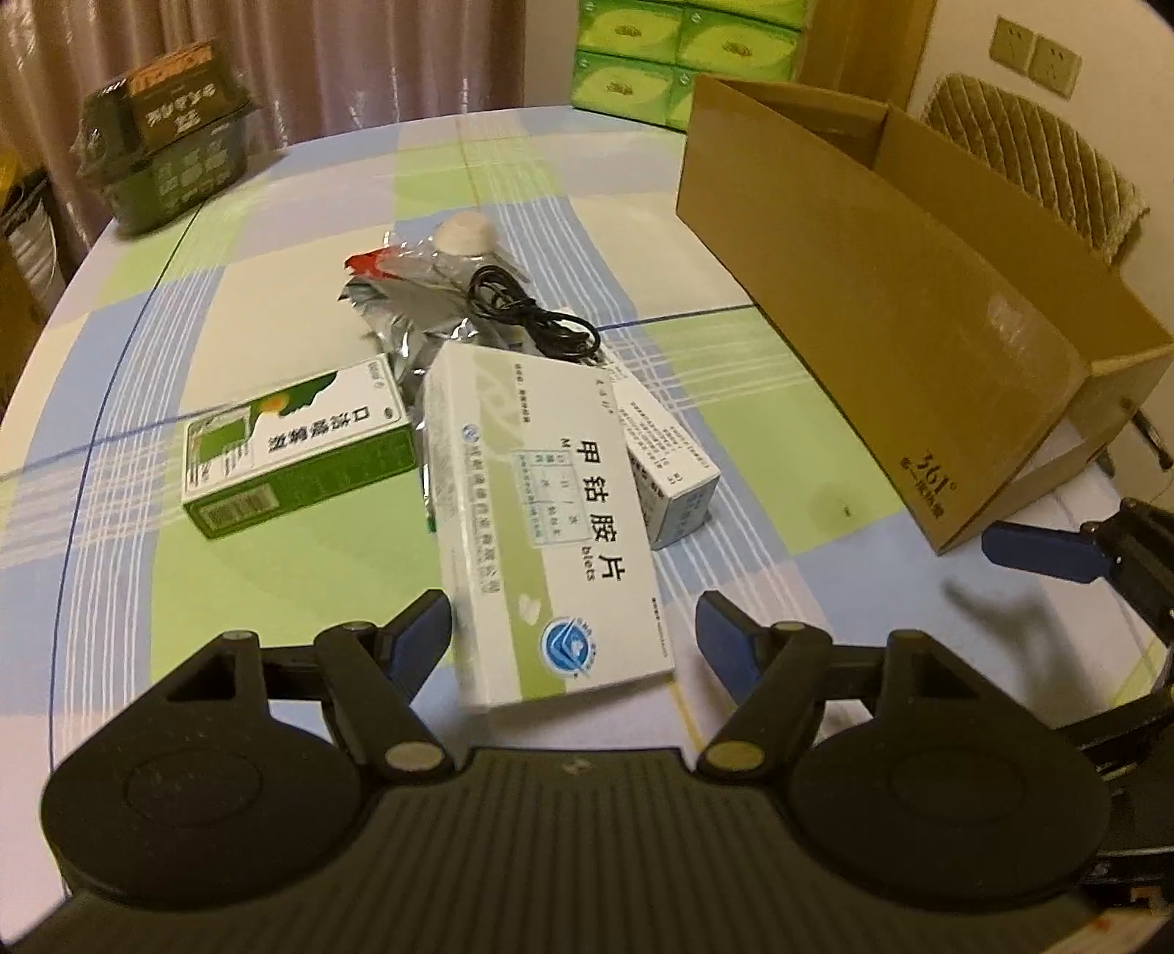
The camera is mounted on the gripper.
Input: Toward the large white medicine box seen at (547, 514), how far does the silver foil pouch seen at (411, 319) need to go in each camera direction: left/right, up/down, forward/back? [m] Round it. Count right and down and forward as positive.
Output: 0.07, 0.09, -0.06
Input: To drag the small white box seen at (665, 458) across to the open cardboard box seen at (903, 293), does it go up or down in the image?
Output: up
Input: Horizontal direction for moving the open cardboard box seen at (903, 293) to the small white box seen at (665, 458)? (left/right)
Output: left
